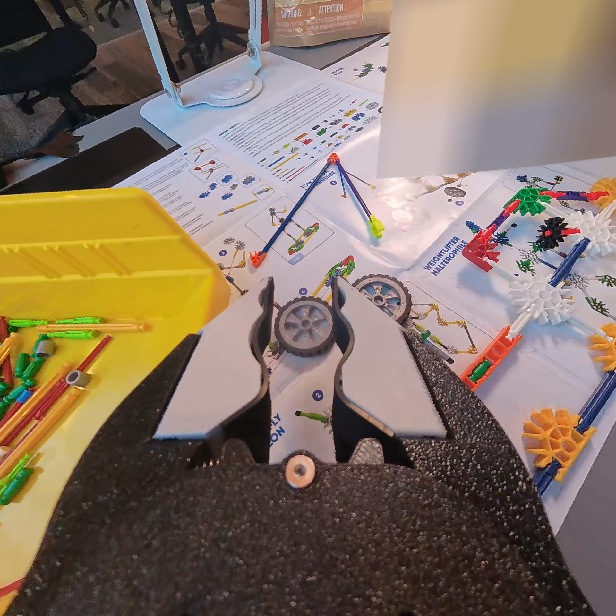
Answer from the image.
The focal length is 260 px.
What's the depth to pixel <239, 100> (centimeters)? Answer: 33.6 centimeters.
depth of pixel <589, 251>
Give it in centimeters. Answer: 18.7 centimeters.
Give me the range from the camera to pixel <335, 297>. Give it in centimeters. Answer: 12.9 centimeters.
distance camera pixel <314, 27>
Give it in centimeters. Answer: 38.7 centimeters.
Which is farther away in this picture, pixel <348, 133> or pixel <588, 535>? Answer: Pixel <348, 133>.
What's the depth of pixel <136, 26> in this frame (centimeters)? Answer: 267.7 centimeters.
